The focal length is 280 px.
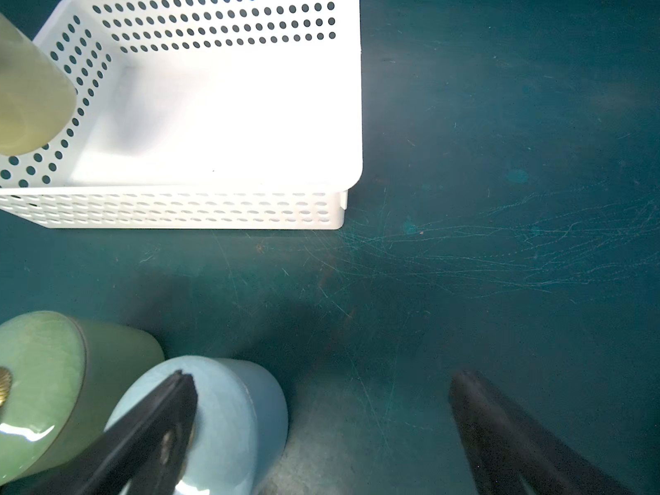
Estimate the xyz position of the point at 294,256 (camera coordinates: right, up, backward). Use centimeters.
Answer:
(-3.5, -0.8, -26.4)

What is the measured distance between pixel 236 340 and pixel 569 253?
30.4 cm

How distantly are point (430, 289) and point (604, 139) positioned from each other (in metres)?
0.251

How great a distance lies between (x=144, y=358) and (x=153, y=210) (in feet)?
0.378

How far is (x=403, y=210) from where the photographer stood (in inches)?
10.92

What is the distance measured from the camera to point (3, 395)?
0.459 feet

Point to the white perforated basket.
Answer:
(354, 128)

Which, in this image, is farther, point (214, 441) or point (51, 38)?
point (51, 38)

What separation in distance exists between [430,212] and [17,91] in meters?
0.337

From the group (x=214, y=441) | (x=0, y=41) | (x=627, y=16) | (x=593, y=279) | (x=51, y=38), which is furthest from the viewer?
(x=627, y=16)

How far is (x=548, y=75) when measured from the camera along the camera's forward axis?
33.9 centimetres

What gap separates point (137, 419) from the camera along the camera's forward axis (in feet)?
0.243

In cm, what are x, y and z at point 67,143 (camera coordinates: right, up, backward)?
(-31.8, 11.7, -31.4)

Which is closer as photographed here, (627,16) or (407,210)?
(407,210)

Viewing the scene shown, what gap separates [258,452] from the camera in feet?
0.472

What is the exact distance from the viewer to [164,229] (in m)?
0.279

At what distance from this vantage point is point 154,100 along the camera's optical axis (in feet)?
1.127

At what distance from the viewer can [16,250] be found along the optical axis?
27.6 cm
